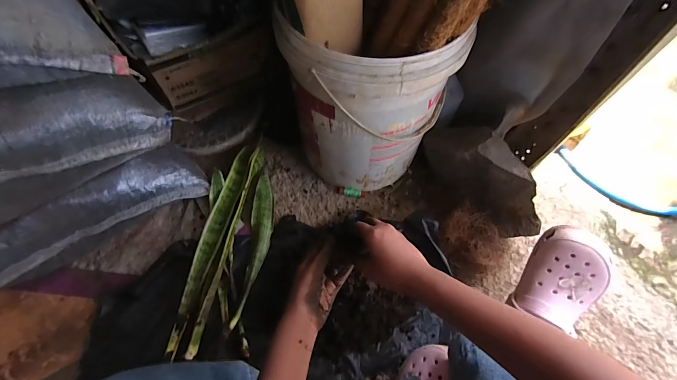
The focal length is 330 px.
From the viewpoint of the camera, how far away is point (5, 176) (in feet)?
1.505

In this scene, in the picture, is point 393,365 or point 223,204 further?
point 223,204

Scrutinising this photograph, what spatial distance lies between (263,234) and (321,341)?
23.1 cm

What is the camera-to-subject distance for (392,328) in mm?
597

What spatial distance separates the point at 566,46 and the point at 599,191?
455 millimetres

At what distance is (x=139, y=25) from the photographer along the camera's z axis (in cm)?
59.6

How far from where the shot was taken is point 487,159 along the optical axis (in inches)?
23.51

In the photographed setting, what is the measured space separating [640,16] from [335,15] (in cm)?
38.7

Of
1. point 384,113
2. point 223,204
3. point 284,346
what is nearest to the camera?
point 284,346

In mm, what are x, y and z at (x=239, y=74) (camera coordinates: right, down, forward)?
(-220, -257, 739)

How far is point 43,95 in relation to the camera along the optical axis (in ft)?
1.448

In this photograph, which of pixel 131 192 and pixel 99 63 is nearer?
pixel 99 63

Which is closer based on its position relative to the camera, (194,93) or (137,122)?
(137,122)

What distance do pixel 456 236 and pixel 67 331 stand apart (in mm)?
711

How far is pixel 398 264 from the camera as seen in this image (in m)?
0.390

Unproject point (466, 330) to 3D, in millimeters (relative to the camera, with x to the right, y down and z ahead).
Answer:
(128, 141, 333)

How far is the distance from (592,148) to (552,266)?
62.8cm

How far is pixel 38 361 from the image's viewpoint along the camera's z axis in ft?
1.801

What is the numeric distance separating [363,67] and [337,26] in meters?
0.068

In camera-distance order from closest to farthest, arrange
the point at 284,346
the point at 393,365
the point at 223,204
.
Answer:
the point at 284,346 < the point at 393,365 < the point at 223,204

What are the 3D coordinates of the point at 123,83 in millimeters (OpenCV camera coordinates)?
(-318, -159, 493)

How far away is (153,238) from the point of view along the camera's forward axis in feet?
2.166

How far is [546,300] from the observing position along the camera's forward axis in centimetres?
49.6
